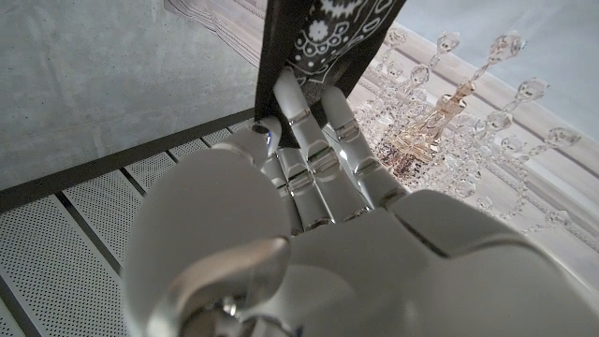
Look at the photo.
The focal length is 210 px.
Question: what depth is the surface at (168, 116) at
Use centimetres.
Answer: 102.1

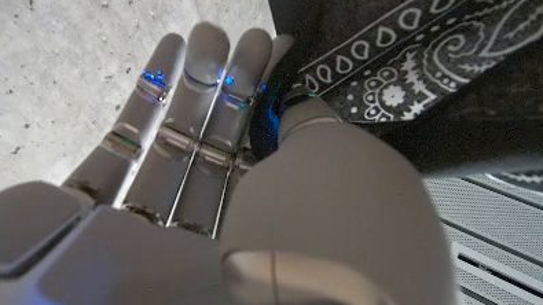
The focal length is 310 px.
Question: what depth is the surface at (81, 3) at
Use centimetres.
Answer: 34.6

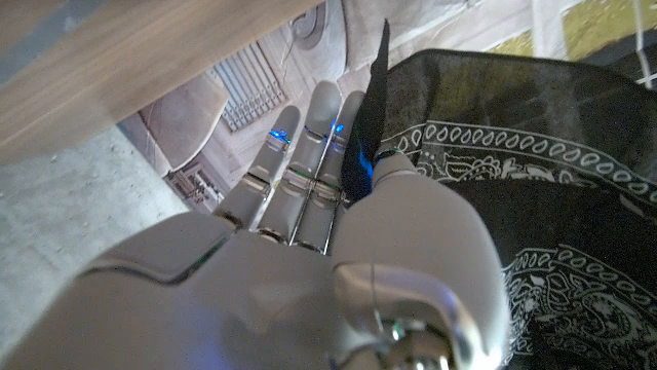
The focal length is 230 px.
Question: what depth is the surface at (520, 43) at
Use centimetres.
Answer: 34.2

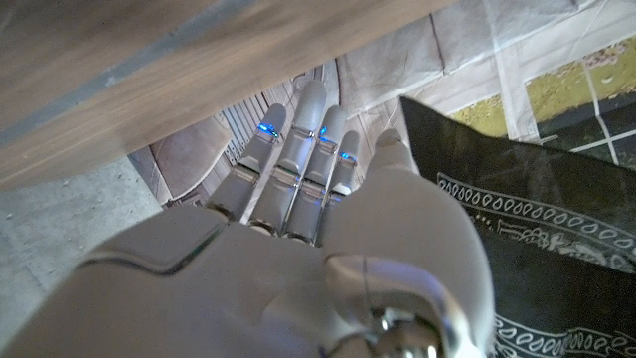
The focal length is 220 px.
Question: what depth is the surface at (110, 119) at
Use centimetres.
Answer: 24.3

